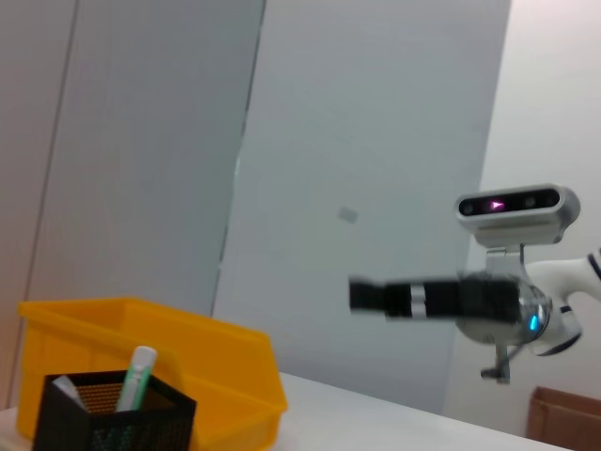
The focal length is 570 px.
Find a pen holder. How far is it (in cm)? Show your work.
Location: (160, 427)
Opposite edges: (39, 411), (194, 411)
Size in the image = 194 - 39 = 155 px
Physical size ~ 9.5 cm
Depth = focal length * physical size / size in the image = 570 * 9.5 / 155 = 34.9 cm
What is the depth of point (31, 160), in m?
0.557
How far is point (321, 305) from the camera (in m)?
0.941
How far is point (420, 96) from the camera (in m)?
0.932
